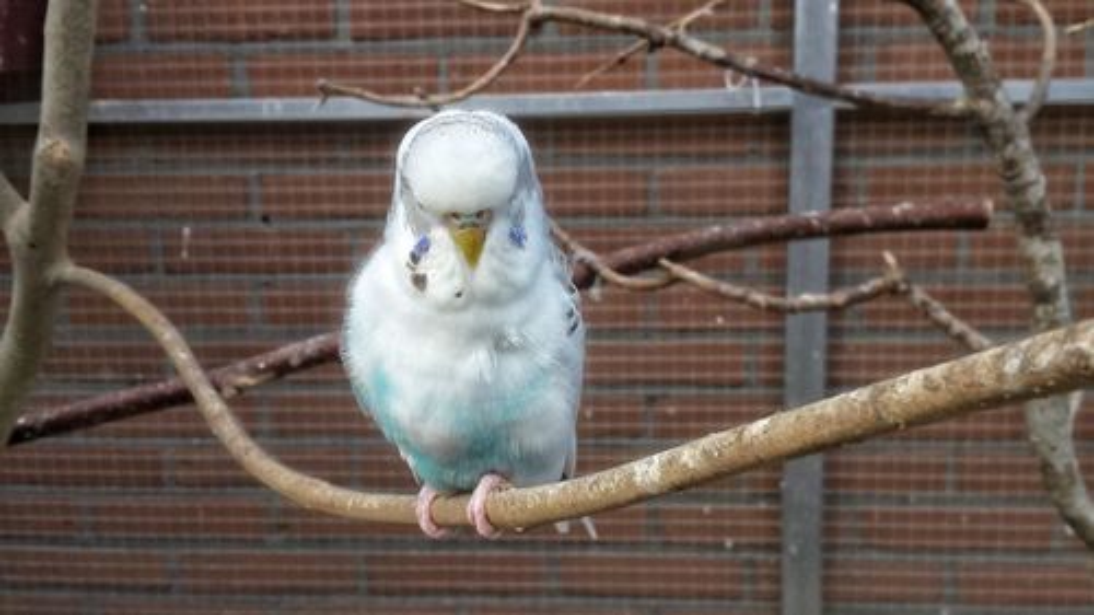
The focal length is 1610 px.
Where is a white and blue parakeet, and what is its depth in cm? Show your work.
Pixel: (469, 318)
Endpoints: (456, 112), (482, 532)
Span in the image = sqrt((482 - 456)^2 + (532 - 112)^2) = 421 px
Physical span ≈ 13.0 cm
Depth = focal length * physical span / span in the image = 1610 * 13.0 / 421 = 49.7 cm
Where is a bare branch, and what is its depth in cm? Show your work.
Pixel: (580, 281)
Endpoints: (16, 425), (987, 202)
Span in the image = sqrt((987 - 16)^2 + (425 - 202)^2) = 996 px
Physical span ≈ 38.7 cm
Depth = focal length * physical span / span in the image = 1610 * 38.7 / 996 = 62.6 cm
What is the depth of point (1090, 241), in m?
0.872
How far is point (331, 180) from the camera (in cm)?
91.4
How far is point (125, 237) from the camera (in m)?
0.928
